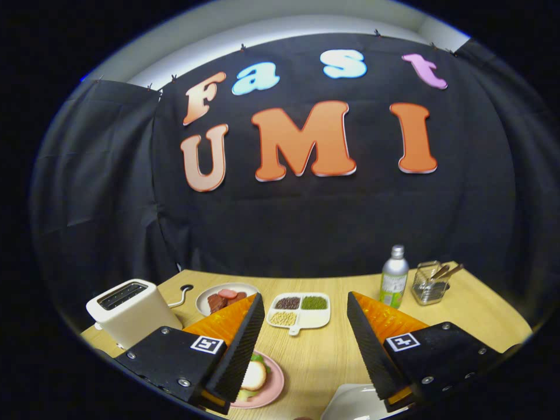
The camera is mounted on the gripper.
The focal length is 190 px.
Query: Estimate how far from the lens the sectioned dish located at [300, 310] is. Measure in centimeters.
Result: I'd estimate 39.8 cm.
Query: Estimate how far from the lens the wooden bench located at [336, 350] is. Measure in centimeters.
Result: I'd estimate 25.7 cm.
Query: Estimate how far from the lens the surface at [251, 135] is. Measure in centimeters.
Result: I'd estimate 71.5 cm.
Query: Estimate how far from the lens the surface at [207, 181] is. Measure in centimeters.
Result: I'd estimate 83.6 cm.
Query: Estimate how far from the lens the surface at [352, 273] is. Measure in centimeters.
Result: I'd estimate 65.5 cm.
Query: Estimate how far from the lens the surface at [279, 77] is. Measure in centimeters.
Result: I'd estimate 64.0 cm.
